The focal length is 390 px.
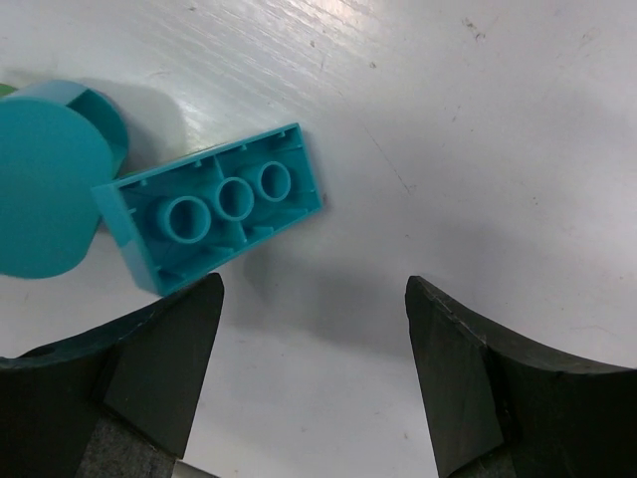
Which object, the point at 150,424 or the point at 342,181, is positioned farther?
the point at 342,181

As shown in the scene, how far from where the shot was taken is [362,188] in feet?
0.490

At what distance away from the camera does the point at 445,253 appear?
0.156 metres

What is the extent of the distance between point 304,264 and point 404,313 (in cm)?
4.8

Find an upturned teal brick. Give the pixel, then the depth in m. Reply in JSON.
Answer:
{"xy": [224, 204], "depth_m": 0.120}

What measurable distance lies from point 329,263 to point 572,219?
0.313 ft

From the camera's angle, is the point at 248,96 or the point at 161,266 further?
the point at 248,96

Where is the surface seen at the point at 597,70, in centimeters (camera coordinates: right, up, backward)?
(9.2, 5.6, -13.0)

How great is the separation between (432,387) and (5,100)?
145 mm

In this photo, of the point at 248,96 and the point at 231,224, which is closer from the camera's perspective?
the point at 231,224

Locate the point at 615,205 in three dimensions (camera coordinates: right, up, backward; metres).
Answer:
(0.109, 0.012, -0.146)

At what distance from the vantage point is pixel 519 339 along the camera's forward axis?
3.43 inches

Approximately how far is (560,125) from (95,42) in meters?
0.168

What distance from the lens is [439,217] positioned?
151 millimetres

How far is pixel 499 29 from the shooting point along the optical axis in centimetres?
12.8

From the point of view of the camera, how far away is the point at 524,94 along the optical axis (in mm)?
134

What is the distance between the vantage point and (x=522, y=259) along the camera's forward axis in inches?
6.12

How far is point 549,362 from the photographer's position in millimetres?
70
